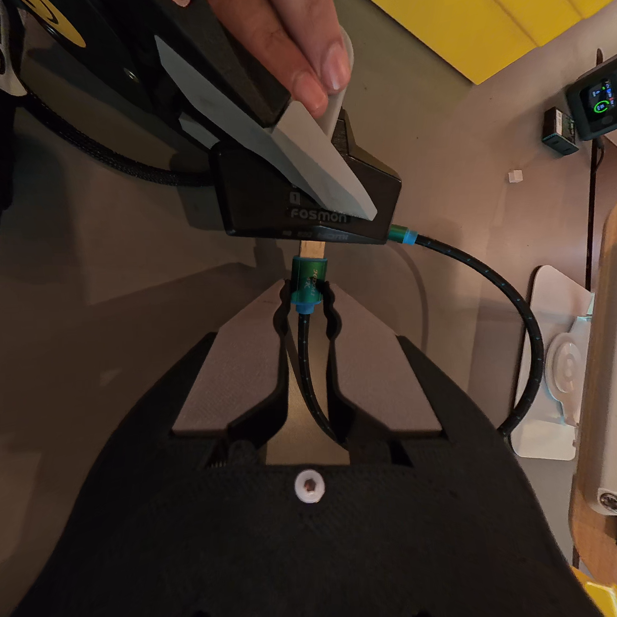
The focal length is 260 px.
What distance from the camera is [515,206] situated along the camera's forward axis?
0.957ft

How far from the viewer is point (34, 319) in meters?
0.124

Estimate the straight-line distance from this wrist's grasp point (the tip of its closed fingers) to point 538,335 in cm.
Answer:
15.4

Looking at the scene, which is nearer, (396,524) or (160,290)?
(396,524)

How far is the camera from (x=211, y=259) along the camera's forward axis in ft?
0.517

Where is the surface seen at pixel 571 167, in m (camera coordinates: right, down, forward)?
(0.351, -0.188, 0.345)

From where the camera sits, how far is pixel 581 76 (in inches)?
13.92

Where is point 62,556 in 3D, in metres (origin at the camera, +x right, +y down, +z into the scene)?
(-0.042, 0.042, 0.044)

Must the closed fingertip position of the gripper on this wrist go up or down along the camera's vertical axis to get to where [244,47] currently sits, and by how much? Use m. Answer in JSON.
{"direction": "up", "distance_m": 0.070}

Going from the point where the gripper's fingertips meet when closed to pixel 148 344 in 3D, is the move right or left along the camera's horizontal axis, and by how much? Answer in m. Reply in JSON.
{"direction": "left", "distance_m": 0.088}

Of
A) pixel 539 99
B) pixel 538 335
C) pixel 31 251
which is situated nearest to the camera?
pixel 31 251

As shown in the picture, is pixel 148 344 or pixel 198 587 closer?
pixel 198 587

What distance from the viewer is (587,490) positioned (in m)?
0.196

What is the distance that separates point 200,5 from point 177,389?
106 millimetres

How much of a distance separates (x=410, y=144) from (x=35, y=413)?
1.015 ft

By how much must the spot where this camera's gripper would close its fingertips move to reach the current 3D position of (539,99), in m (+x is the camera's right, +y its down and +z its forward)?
(0.277, -0.236, 0.157)

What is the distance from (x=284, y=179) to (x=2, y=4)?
4.69 inches

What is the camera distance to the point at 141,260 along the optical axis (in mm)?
142

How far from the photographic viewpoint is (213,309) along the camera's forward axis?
6.23 inches

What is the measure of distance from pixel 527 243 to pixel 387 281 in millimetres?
216

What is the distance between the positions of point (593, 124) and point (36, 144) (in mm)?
563

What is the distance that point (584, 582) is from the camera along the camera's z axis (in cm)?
16.1

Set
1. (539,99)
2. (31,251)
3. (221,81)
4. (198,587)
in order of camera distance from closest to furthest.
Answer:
(198,587), (221,81), (31,251), (539,99)

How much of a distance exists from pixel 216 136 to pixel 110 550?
14.7 cm

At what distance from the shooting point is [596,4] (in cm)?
18.0

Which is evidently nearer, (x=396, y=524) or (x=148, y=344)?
(x=396, y=524)

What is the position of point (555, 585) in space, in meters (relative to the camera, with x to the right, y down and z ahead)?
(0.039, 0.044, 0.041)
